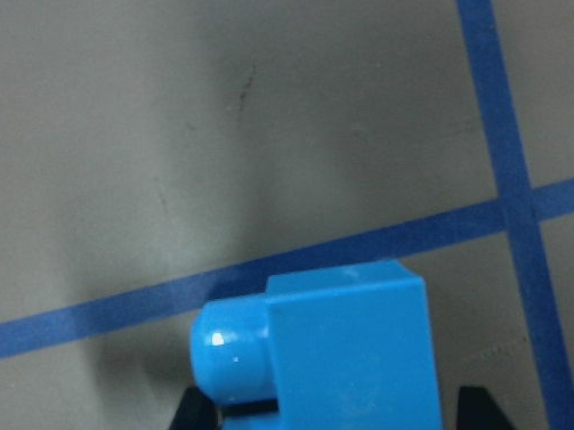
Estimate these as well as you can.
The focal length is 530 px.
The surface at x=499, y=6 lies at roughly 0.151m from the camera.
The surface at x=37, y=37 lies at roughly 0.150m from the camera.
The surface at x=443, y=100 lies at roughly 0.152m from the camera.
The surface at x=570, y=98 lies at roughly 0.152m from the camera.
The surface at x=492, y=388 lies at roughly 0.156m from the camera.
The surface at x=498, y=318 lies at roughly 0.155m from the camera.
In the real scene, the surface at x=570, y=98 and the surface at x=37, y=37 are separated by 0.153m, point to point.
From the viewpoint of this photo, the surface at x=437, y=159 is 0.153m away.
